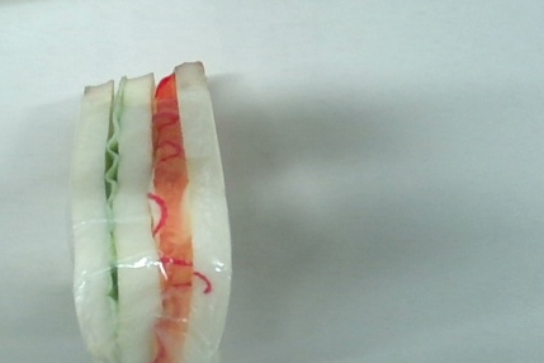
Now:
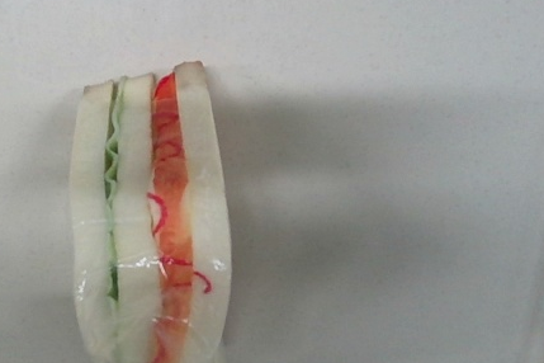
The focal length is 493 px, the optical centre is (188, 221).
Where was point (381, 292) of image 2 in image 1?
[446, 281]
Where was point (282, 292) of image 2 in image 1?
[357, 287]
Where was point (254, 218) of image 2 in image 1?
[331, 223]
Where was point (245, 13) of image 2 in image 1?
[319, 47]
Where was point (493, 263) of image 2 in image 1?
out of view
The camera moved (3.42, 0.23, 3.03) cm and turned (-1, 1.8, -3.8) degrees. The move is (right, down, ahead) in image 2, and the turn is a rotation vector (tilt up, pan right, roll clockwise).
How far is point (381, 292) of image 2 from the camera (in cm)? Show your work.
Match in image 1: (446, 281)
Lens distortion: small
Corrected for the turn = (446, 281) rotated by (1, -1.8, 3.8) degrees = (422, 288)
Disparity in x = 422 - 381 = 41 px
Pixels from centre = 422 - 188 = 234 px
Depth = (focal length * move right - pixels from centre * move ahead) / disparity = (493 * 3.42 - 234 * 3.03) / 41 = (1686.06 - 709.02) / 41 = 977.04 / 41 = 23.8 cm
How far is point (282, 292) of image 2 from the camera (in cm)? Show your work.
Match in image 1: (357, 287)
Lens distortion: small
Corrected for the turn = (357, 287) rotated by (1, -1.8, 3.8) degrees = (335, 288)
Disparity in x = 335 - 282 = 53 px
Pixels from centre = 335 - 188 = 147 px
Depth = (focal length * move right - pixels from centre * move ahead) / disparity = (493 * 3.42 - 147 * 3.03) / 53 = (1686.06 - 445.41) / 53 = 1240.65 / 53 = 23.4 cm
